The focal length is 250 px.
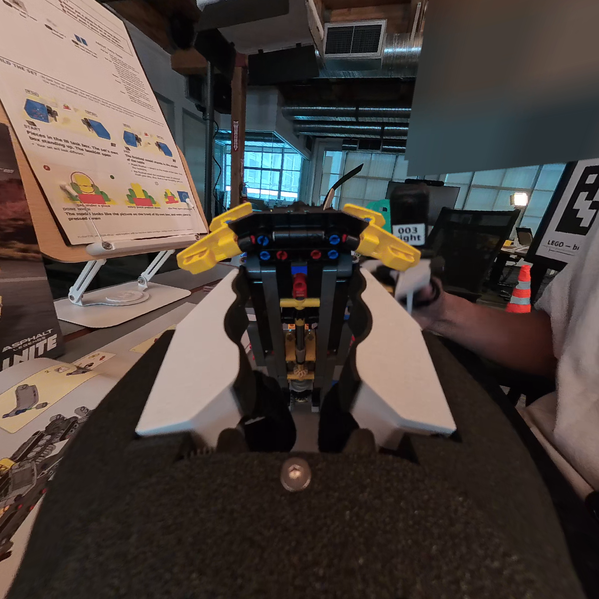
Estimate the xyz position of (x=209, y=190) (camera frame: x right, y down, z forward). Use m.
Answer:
(-0.300, -0.363, 0.838)

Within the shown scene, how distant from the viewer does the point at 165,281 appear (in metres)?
0.665

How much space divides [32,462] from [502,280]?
17.913ft

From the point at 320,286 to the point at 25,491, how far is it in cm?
25.4

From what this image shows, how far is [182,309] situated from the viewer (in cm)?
50.2

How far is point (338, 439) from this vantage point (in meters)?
0.250

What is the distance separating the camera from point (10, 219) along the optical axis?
26.1 cm

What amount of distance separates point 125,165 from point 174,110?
541.7cm

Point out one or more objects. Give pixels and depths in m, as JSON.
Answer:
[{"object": "orange cone", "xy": [520, 290], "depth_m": 1.793}, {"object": "stand", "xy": [124, 296], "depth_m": 0.514}, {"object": "lego model", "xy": [298, 291], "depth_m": 0.132}]

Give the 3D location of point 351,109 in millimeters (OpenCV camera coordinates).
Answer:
(1019, -3752, 4959)

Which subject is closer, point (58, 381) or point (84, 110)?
point (58, 381)

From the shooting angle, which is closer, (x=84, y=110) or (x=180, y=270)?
(x=84, y=110)

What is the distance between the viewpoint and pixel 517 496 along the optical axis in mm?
50

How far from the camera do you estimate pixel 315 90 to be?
4975 mm

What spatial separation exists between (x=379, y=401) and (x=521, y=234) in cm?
561.8

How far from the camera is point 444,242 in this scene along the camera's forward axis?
136.5cm

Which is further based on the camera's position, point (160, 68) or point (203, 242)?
point (160, 68)

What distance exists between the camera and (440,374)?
76mm
